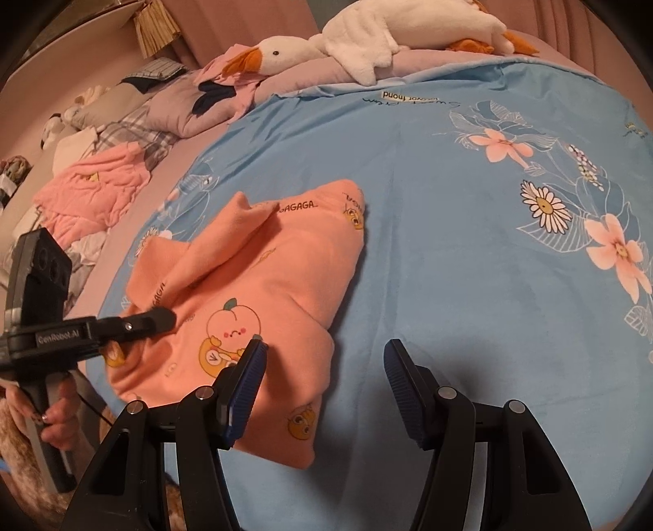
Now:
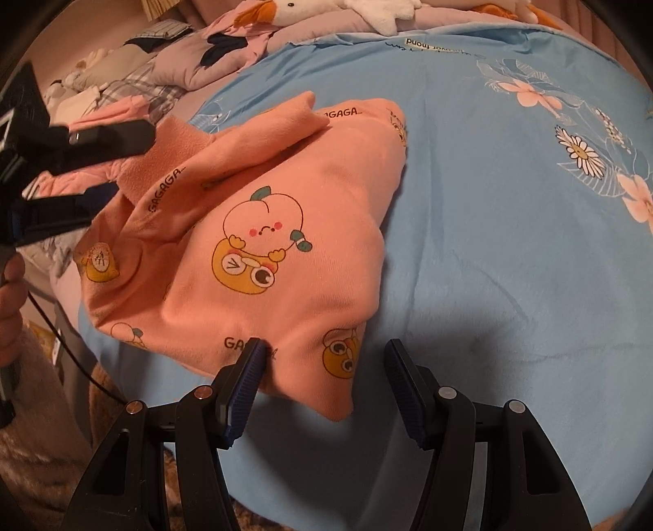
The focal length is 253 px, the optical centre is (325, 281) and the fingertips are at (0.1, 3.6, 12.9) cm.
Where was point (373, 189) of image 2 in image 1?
[320, 291]
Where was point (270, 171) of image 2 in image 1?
[235, 280]
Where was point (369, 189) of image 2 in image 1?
[315, 293]
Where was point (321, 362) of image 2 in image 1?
[286, 430]
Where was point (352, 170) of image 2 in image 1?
[299, 280]
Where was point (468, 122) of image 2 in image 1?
[433, 190]
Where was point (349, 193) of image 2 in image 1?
[295, 302]
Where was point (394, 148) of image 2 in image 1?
[347, 239]
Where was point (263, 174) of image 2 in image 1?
[230, 283]
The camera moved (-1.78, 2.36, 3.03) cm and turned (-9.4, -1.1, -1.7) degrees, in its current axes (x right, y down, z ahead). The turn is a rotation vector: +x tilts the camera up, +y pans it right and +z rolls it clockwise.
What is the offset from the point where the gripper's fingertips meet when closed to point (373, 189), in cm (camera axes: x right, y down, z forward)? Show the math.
Match in image 1: (320, 291)
Lens distortion: too large to triangulate
Depth ≈ 12.1 cm
Right of the camera ≈ 2.4 cm
Down from the camera ≈ -4.7 cm
From the fingertips = (right, down, depth) − fingertips = (2.4, -4.7, 12.1) − (0.1, 3.6, 12.9) = (2.3, -8.3, -0.8) cm
If I closed now, would that point be between the fingertips? no
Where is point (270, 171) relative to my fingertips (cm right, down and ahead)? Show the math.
Match in image 1: (235, 280)
Lens distortion: too large to triangulate
Depth ≈ 11.4 cm
Right of the camera ≈ -2.7 cm
Down from the camera ≈ -5.4 cm
From the fingertips = (right, down, depth) − fingertips = (-2.7, -5.4, 11.4) − (0.1, 3.6, 12.9) = (-2.8, -9.0, -1.5) cm
If I closed now, would that point be between the fingertips? no
